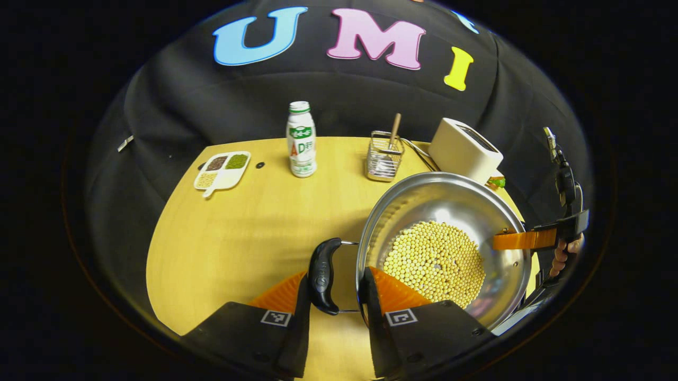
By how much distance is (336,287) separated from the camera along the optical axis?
236 millimetres

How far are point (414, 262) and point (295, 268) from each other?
18.9 centimetres

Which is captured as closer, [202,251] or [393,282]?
[393,282]

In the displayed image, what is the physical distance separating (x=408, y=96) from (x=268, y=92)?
0.54 m

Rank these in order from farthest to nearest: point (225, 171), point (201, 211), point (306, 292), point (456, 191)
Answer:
1. point (225, 171)
2. point (201, 211)
3. point (456, 191)
4. point (306, 292)

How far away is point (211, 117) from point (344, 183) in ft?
1.84

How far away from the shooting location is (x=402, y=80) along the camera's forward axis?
1.579ft

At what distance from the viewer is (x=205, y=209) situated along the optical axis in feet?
1.04

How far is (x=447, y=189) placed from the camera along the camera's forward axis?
215 millimetres

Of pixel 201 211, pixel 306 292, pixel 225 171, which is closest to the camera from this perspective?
pixel 306 292

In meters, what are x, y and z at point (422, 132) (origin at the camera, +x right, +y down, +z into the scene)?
(0.403, -0.344, 0.700)

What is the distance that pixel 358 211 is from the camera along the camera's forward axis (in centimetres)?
35.0

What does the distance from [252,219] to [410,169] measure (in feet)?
1.44

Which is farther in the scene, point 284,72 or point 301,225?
point 284,72

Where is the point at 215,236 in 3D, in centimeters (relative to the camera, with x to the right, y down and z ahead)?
(-25.7, 9.8, 27.6)

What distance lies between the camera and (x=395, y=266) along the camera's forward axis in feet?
0.65

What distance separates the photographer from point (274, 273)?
0.24 meters

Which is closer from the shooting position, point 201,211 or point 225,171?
point 201,211

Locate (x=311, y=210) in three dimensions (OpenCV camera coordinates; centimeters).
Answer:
(-5.8, 3.7, 34.4)

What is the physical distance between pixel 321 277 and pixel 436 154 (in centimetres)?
53.5

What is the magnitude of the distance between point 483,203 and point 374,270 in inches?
8.89

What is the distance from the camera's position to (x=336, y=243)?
15.0 centimetres

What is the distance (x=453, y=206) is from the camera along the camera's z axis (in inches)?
9.12
